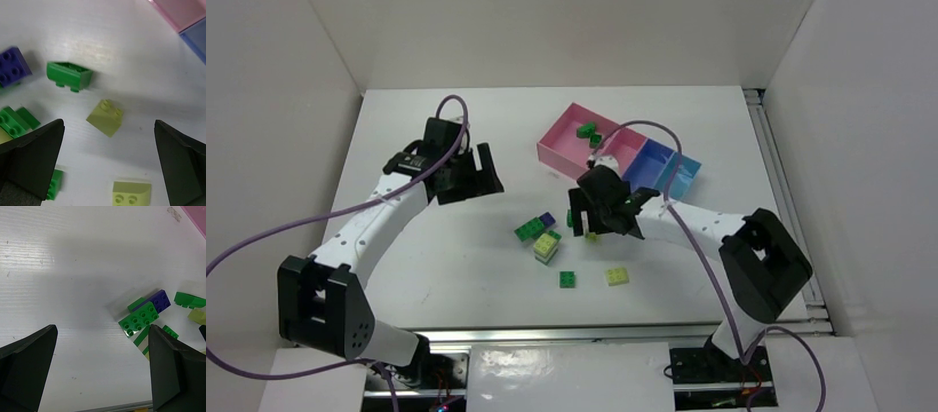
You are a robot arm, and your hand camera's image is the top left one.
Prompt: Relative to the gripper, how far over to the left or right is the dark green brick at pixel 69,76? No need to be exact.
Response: Left: 3 cm.

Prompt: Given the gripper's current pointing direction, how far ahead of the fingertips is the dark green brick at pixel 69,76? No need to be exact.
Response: 3 cm.

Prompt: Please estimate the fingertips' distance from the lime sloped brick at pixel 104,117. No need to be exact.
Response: 2 cm.

